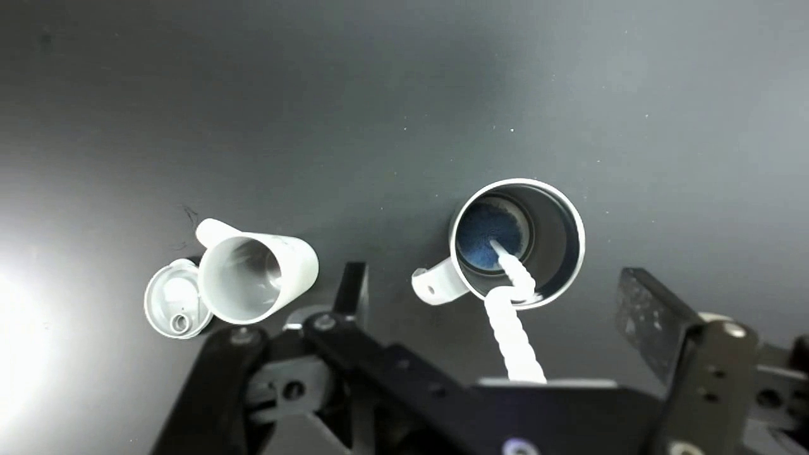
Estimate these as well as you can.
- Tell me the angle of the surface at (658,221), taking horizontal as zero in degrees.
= 0
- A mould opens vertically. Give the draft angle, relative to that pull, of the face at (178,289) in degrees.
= 87
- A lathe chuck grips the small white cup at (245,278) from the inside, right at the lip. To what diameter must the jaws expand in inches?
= 3.0
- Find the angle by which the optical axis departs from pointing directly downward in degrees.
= 6
